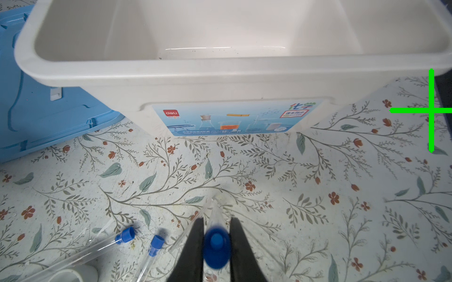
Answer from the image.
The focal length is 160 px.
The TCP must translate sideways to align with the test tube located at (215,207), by 2 mm left.
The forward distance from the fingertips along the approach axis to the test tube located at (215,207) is 104 mm.
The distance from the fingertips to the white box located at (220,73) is 90 mm.
